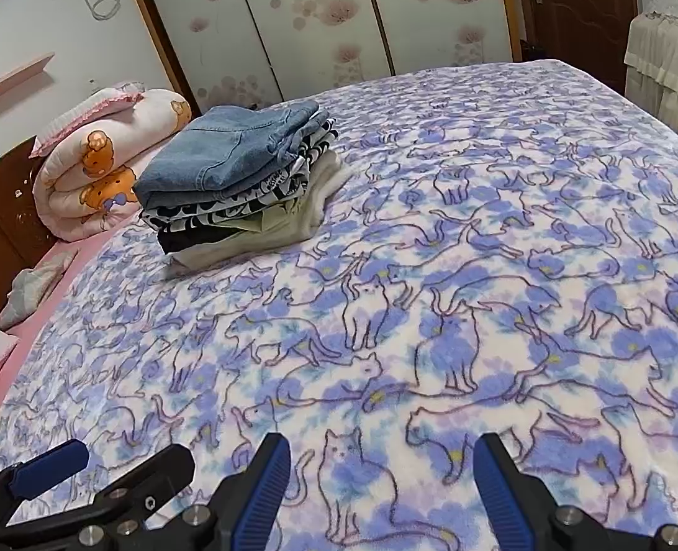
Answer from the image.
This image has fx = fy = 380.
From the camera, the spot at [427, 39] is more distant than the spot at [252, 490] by 1.727 meters.
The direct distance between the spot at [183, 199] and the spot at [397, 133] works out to 0.508 meters.
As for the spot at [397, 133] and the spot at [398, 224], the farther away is the spot at [397, 133].
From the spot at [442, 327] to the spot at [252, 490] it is 0.318 meters.
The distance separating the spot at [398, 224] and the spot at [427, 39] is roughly 1.843 meters.
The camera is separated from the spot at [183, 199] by 0.570 meters.
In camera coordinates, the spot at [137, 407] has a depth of 0.423 meters.
